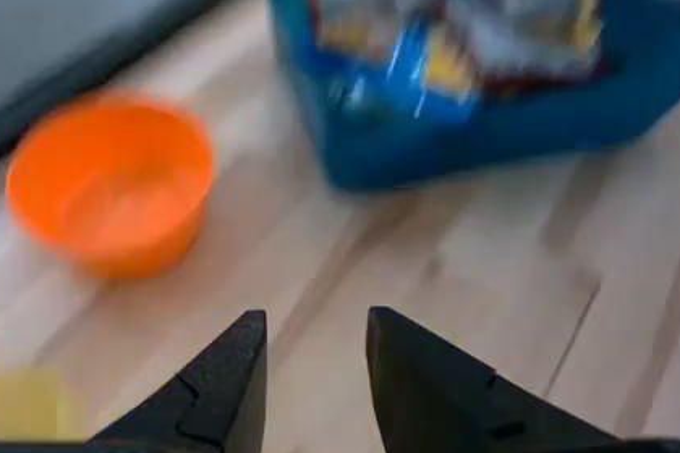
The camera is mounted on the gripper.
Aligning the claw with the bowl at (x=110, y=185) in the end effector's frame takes 114 millimeters left and 29 millimeters down.
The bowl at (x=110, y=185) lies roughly 265 millimeters from the fingertips.
